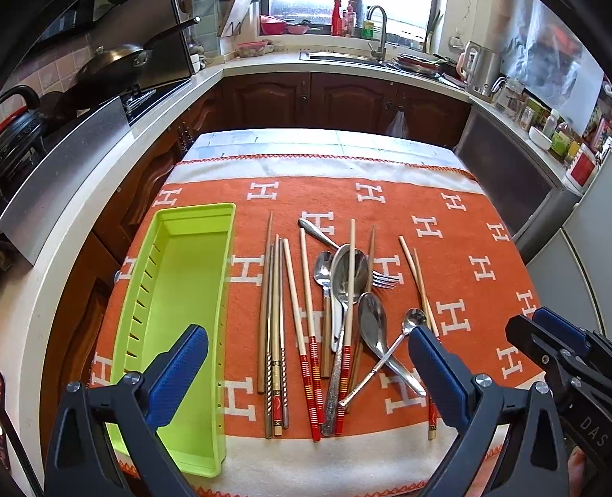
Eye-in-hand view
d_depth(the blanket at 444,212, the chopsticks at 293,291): 0.10 m
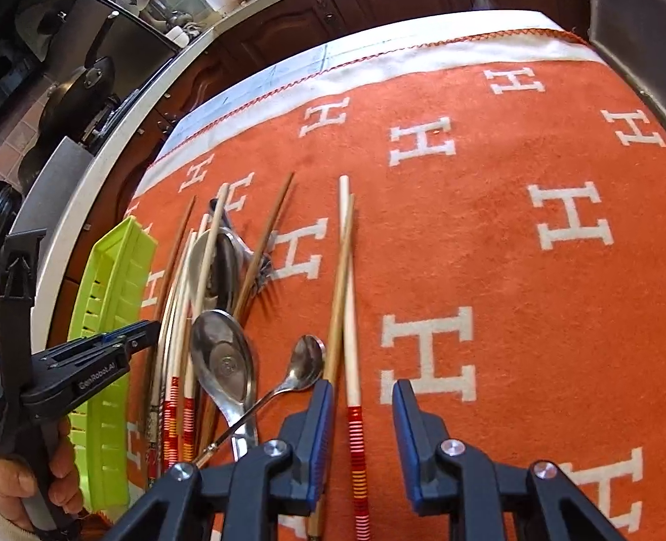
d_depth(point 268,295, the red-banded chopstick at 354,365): 0.05 m
